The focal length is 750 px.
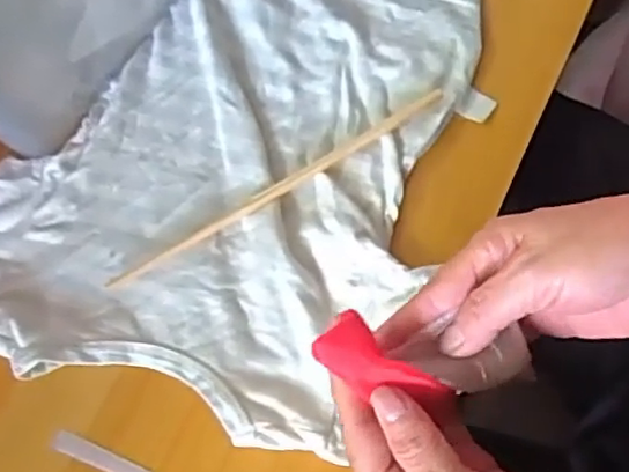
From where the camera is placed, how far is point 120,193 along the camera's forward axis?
478mm

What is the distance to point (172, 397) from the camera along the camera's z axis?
424 mm

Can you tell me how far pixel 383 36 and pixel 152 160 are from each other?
0.17m

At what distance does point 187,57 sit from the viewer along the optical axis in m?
0.52

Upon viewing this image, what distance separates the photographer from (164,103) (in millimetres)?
503

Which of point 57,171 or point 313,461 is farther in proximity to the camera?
point 57,171

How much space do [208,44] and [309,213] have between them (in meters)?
0.14

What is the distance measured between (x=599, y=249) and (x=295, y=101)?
0.812ft

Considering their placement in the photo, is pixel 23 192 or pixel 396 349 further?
pixel 23 192

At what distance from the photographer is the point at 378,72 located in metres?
0.48

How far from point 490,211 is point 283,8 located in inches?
7.67

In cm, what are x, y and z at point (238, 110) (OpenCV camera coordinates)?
(-4.5, -7.7, 48.3)

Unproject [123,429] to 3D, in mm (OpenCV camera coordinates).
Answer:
(-104, 107, 423)

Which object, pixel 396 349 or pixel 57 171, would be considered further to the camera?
pixel 57 171

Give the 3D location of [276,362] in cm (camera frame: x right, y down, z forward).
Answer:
(-2.0, 7.1, 42.0)

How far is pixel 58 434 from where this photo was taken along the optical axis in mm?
429

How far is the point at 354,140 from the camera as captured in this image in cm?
46.1

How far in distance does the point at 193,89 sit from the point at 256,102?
4.2cm

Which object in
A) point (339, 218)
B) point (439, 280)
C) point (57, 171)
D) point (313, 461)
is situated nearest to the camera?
point (439, 280)

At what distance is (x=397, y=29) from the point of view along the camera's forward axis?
49.7 cm

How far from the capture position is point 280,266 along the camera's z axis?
43.2 cm

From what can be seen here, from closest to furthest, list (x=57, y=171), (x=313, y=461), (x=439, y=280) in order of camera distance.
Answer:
(x=439, y=280), (x=313, y=461), (x=57, y=171)

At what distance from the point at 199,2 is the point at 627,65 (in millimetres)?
506
